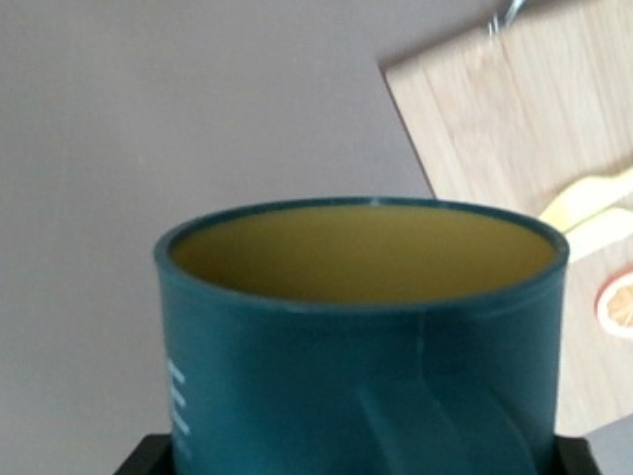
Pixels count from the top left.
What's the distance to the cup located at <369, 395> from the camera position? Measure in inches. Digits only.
4.0
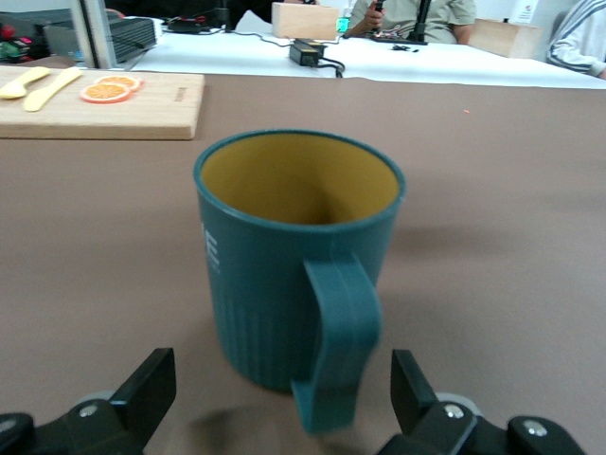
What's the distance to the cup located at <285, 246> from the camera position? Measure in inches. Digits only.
4.7
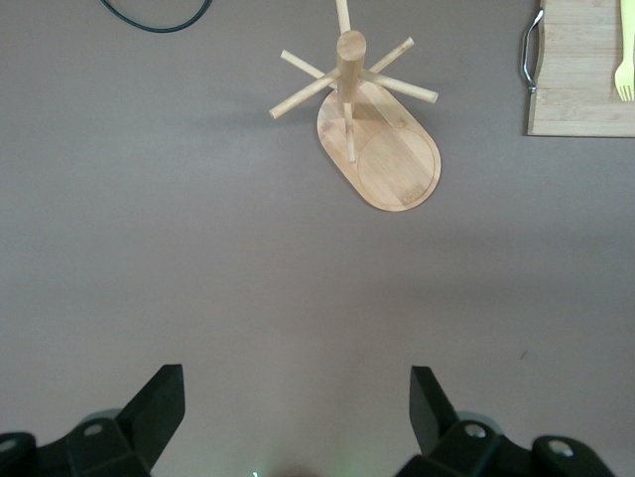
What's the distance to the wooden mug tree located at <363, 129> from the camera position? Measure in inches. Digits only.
23.3
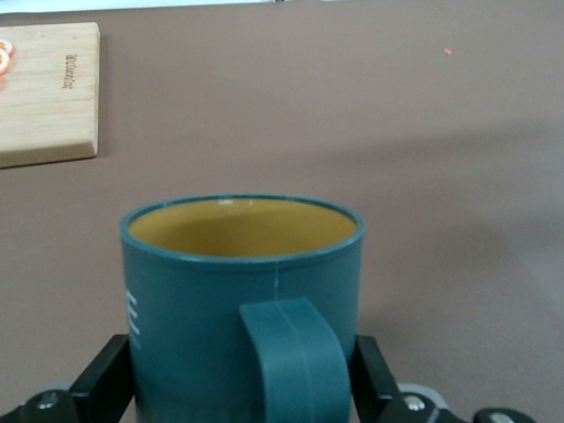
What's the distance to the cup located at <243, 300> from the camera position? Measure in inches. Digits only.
4.1
